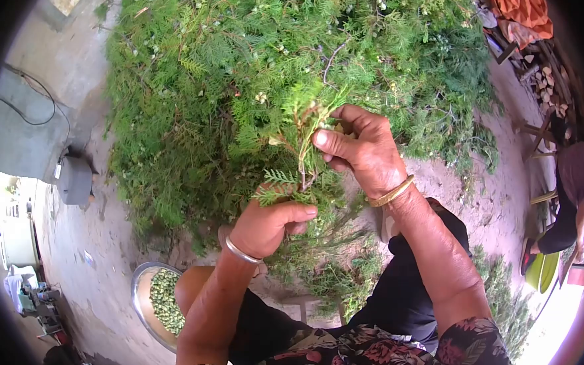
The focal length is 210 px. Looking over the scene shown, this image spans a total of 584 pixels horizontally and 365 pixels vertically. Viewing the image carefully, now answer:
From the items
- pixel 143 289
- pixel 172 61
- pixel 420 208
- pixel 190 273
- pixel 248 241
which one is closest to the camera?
pixel 420 208

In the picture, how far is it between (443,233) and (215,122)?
22.57 inches

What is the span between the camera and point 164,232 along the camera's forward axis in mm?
769

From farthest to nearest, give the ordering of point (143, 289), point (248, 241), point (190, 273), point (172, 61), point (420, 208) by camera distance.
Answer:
point (143, 289)
point (172, 61)
point (190, 273)
point (248, 241)
point (420, 208)

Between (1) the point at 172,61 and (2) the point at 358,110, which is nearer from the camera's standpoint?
(2) the point at 358,110

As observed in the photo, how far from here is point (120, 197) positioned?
2.630 feet

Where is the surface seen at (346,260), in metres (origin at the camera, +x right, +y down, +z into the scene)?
(0.194, 0.275, 0.671)

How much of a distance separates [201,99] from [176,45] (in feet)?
0.57

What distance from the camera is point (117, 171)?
0.70 m

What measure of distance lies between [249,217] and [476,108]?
3.800 feet

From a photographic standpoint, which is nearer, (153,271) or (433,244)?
(433,244)

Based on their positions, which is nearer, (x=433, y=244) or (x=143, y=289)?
(x=433, y=244)

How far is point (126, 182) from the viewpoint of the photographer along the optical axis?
77.4cm

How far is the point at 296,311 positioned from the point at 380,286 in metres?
0.41

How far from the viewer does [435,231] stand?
0.626ft

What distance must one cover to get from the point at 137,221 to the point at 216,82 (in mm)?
713

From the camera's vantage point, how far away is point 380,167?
18.9cm

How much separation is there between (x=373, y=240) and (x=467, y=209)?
1.538 feet

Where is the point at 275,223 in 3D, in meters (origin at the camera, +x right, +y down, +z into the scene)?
(-0.018, 0.046, 0.226)

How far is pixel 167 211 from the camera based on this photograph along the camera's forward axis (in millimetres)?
622

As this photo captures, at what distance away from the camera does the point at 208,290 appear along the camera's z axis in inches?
9.18

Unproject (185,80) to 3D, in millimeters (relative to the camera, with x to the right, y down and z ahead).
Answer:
(-280, -265, 434)

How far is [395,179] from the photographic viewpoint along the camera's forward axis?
0.19 m
